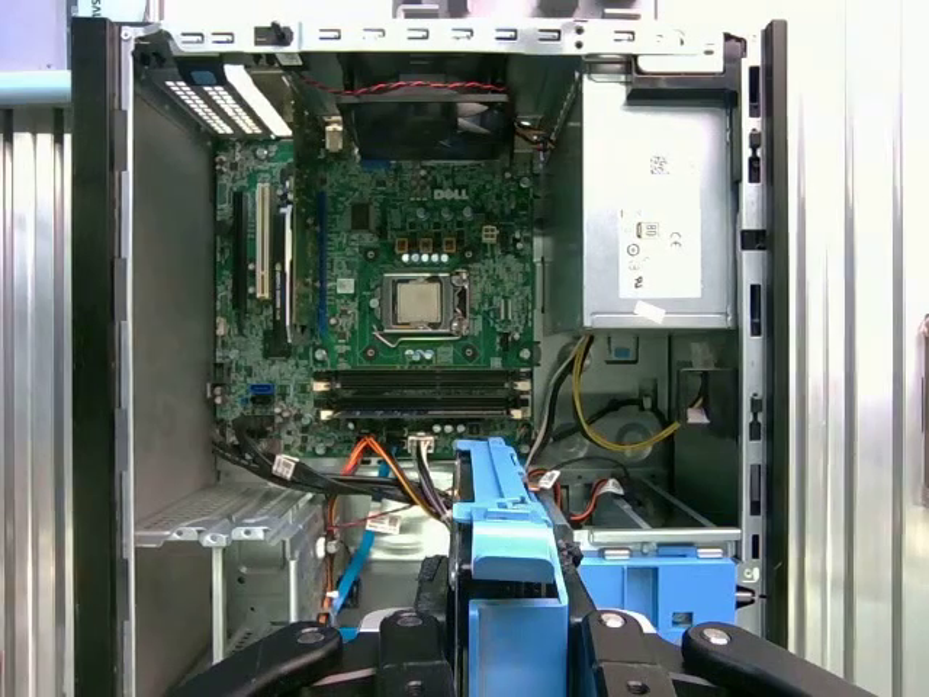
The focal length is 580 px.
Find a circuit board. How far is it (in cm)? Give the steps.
Position in the image: (408, 254)
Edges: (216, 298), (533, 302)
Span in the image = √((533 - 216)² + (302 - 298)²) = 317 px
True span ≈ 24.1 cm
Depth = focal length × true span / span in the image = 580 × 24.1 / 317 = 44.1 cm
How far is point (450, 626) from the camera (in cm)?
12.9
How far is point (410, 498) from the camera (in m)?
0.39
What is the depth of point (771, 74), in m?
0.29
